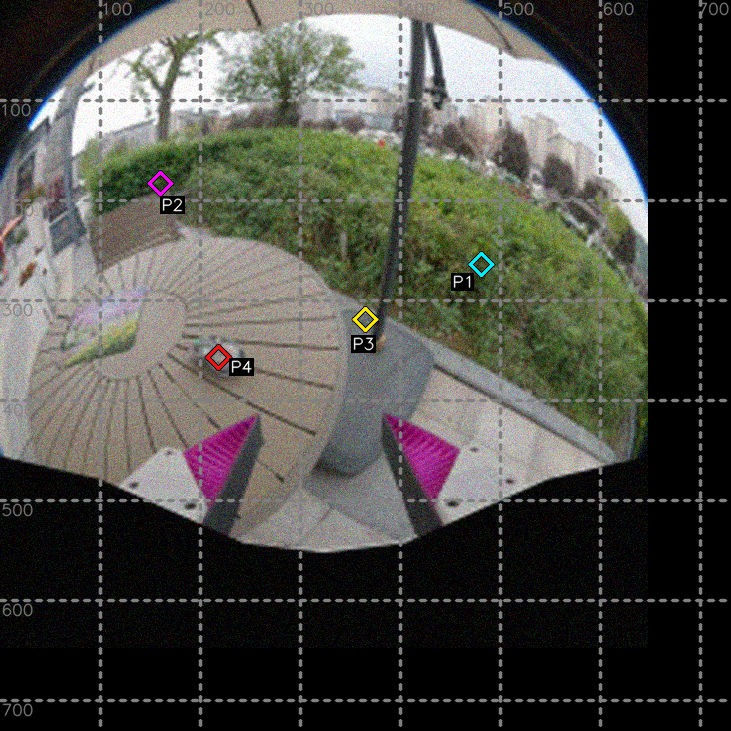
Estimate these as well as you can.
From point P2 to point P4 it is 377 cm.
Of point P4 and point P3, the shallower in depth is point P4.
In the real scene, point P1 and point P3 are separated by 85 cm, point to point.
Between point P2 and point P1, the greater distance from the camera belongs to point P2.
